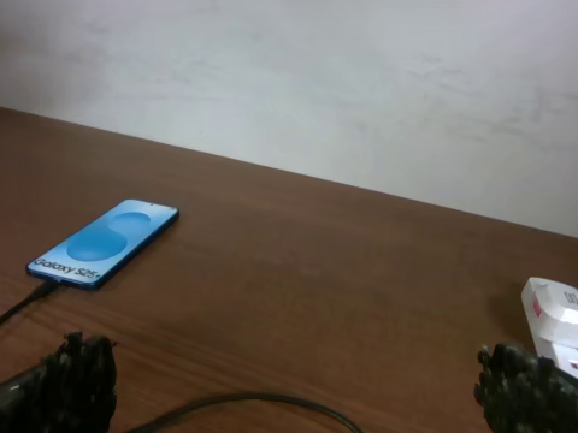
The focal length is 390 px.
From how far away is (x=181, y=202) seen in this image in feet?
1.718

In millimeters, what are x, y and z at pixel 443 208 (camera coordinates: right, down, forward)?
(241, -12, 598)

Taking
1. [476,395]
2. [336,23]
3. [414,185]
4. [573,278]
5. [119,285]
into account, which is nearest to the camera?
[476,395]

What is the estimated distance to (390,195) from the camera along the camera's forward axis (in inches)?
24.32

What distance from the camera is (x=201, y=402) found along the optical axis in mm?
274

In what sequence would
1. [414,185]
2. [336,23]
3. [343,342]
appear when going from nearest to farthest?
[343,342], [336,23], [414,185]

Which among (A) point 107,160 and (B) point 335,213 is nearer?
(B) point 335,213

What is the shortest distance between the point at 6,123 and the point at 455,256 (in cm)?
78.1

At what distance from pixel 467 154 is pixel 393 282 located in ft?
0.866

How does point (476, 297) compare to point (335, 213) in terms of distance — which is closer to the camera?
point (476, 297)

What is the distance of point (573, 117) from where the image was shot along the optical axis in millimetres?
501

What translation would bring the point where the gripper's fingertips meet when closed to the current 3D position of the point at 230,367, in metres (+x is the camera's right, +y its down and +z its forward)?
(-0.048, 0.082, 0.207)

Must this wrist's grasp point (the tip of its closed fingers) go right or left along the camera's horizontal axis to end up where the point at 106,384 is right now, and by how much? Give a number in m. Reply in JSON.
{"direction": "left", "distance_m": 0.047}

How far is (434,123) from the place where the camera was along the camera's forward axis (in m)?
0.559

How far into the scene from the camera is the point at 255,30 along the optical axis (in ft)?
1.895

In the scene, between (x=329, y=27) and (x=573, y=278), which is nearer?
(x=573, y=278)

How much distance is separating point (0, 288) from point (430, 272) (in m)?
0.427

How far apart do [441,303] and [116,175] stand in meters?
0.470

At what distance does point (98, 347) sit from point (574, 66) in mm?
603

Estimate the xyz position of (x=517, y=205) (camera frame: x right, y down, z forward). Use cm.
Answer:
(34.4, -1.7, 57.3)

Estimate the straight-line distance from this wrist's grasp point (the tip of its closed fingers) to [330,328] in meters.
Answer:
0.265

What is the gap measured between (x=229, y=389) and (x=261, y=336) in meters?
0.058

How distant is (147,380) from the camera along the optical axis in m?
0.285

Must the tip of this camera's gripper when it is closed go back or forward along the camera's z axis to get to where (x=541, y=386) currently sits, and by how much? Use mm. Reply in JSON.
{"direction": "back", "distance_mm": 23}

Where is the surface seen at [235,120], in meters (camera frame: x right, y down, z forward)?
(-0.088, -0.158, 0.650)

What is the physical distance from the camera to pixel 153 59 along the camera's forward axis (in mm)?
646

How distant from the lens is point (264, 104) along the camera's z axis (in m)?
0.623
